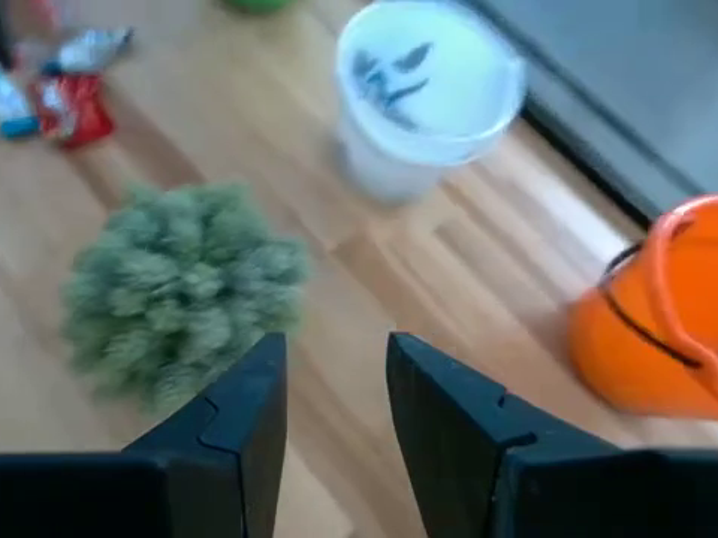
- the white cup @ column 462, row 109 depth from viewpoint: 0.44 meters
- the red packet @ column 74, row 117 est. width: 0.06 meters
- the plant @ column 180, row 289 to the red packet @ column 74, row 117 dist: 0.26 meters
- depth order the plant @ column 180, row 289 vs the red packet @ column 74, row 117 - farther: The red packet
